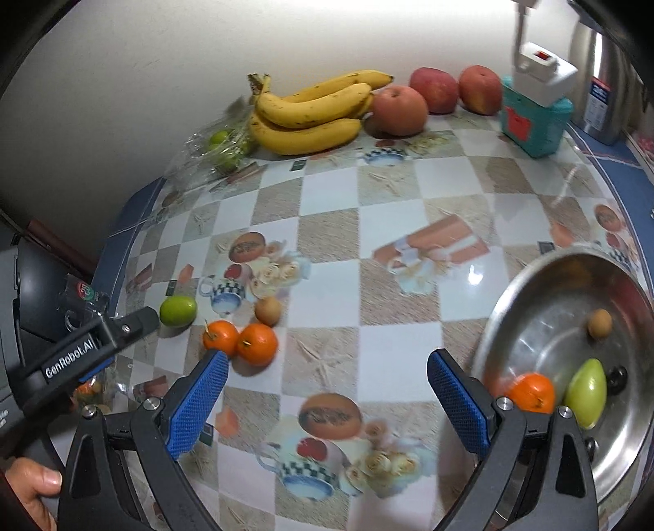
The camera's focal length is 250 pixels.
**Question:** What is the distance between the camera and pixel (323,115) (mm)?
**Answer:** about 269 millimetres

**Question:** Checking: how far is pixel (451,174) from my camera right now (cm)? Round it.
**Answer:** about 23 centimetres

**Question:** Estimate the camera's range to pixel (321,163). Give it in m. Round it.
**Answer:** about 0.30 metres

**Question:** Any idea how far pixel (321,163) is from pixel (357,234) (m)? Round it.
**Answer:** about 0.12 metres

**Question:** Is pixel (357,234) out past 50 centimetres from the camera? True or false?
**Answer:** false

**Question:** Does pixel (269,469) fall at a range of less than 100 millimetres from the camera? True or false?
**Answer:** false

